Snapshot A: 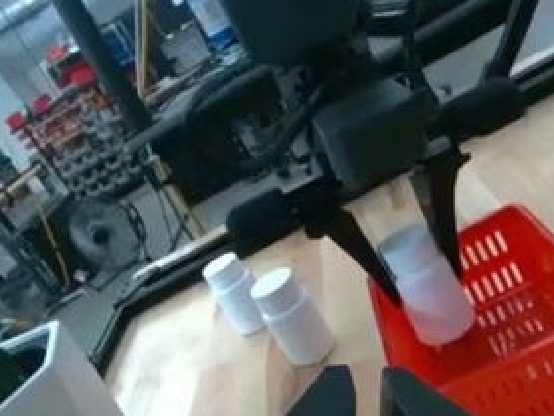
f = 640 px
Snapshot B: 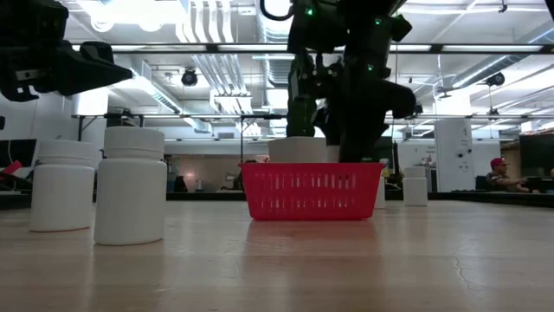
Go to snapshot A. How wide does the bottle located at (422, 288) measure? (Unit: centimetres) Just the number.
3.6
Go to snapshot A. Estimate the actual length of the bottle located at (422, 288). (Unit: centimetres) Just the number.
7.8
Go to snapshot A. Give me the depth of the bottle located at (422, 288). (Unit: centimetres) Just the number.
40.0
